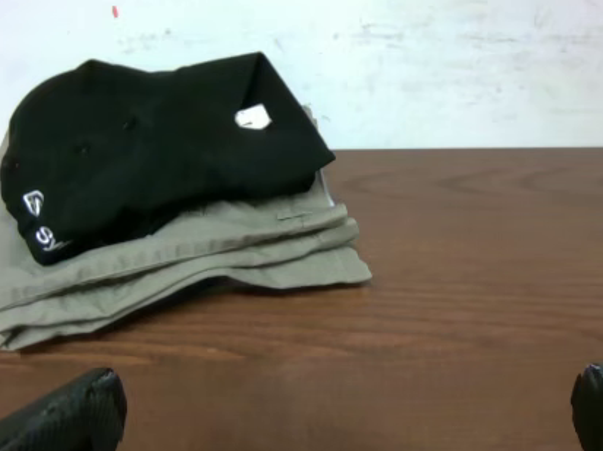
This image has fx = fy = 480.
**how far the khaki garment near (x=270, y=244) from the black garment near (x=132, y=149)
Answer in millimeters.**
118 millimeters

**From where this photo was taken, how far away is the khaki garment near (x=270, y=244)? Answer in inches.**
14.0 inches

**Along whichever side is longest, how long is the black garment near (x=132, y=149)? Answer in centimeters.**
22.7 centimeters

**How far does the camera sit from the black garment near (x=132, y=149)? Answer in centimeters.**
33.3 centimeters

